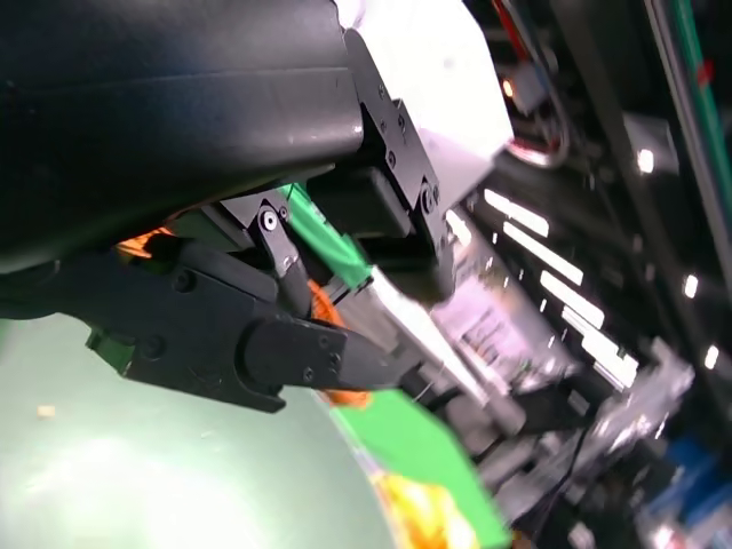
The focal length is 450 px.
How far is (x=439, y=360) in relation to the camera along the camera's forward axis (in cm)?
131.7

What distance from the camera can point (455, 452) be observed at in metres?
0.787

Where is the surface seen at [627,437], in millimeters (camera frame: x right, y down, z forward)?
(1350, 864, 2370)

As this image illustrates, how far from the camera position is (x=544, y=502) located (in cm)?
231.9

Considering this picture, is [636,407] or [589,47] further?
[589,47]

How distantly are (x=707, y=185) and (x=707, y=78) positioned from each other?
665 millimetres

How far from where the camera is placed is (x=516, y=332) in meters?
5.744

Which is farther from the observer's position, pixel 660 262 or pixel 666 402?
pixel 660 262

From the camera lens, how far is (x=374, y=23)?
182.1cm

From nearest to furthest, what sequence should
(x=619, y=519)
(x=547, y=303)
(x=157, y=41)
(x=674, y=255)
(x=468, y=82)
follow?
(x=157, y=41), (x=468, y=82), (x=619, y=519), (x=674, y=255), (x=547, y=303)

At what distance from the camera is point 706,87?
7.552 feet

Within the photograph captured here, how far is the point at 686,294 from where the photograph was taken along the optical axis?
12.905 feet

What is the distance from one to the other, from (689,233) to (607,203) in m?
0.696

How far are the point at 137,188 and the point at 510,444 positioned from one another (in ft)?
6.452

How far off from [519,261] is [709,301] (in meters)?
2.096

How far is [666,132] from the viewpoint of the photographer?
295.5 cm

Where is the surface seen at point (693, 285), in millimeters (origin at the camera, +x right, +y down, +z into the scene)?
(2773, 88, 3856)

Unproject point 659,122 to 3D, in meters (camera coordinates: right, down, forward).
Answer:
(1.892, -1.008, 2.946)

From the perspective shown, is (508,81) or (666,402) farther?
(508,81)

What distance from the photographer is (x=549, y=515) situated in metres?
2.541

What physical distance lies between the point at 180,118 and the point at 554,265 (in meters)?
5.783

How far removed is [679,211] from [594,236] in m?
1.351

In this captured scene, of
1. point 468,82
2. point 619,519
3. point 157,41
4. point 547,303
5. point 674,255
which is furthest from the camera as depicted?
point 547,303
